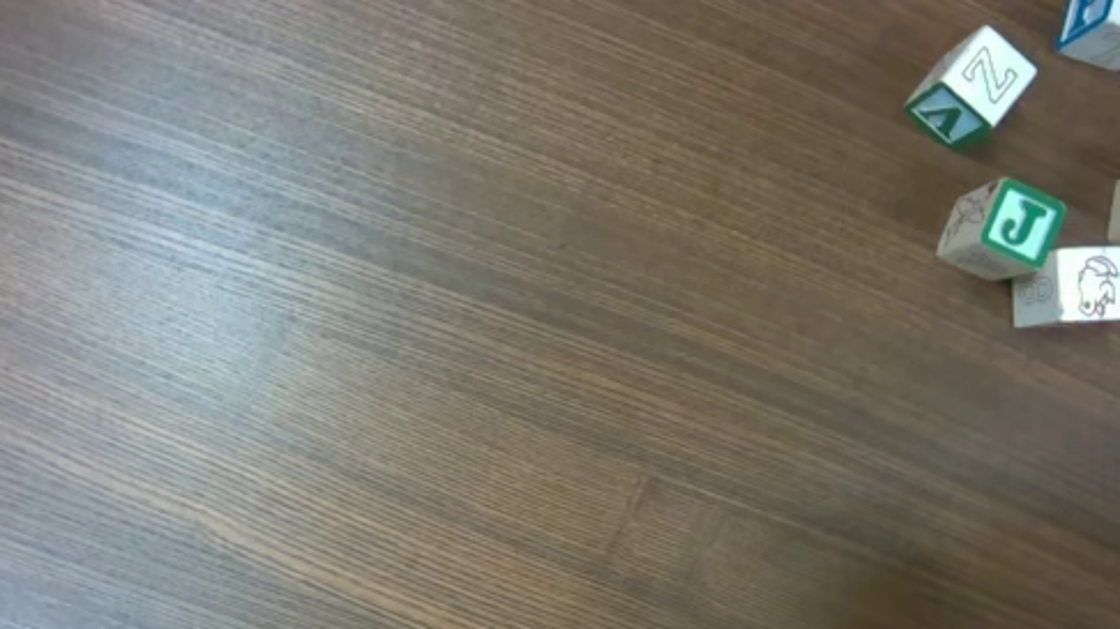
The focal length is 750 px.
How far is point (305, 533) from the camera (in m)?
0.31
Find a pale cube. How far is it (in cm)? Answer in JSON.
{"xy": [985, 74], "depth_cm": 30.5}
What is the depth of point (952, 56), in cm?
31.0
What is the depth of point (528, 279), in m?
0.32
